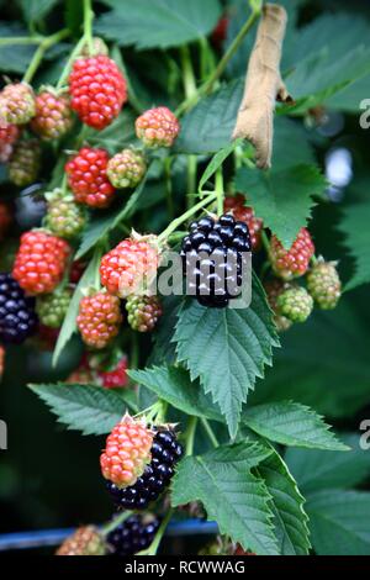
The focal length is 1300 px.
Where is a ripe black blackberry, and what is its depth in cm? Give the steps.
Pixel: (215, 259)
Endpoints: (209, 305), (225, 214)
Apparent size = √((225 - 209)² + (305 - 214)²) = 92 px
True size ≈ 2.5 cm
Distance = focal length × true size / apparent size = 1300 × 2.5 / 92 = 35.3 cm
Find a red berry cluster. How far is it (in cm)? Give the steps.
Pixel: (96, 90)
Endpoints: (93, 57), (101, 128)
Apparent size = √((101 - 93)² + (128 - 57)²) = 71 px
True size ≈ 2.2 cm
Distance = focal length × true size / apparent size = 1300 × 2.2 / 71 = 40.3 cm
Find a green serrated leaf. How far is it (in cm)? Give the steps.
Pixel: (227, 349)
Endpoints: (231, 435), (254, 277)
Apparent size = √((254 - 231)² + (435 - 277)²) = 160 px
True size ≈ 4.5 cm
Distance = focal length × true size / apparent size = 1300 × 4.5 / 160 = 36.6 cm
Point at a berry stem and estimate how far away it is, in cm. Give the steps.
Pixel: (221, 64)
Endpoints: (179, 115), (259, 9)
Apparent size = √((259 - 179)² + (115 - 9)²) = 133 px
True size ≈ 4.4 cm
Distance = focal length × true size / apparent size = 1300 × 4.4 / 133 = 43.0 cm
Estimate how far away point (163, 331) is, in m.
0.379
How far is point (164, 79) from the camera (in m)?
0.447
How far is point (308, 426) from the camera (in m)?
0.363
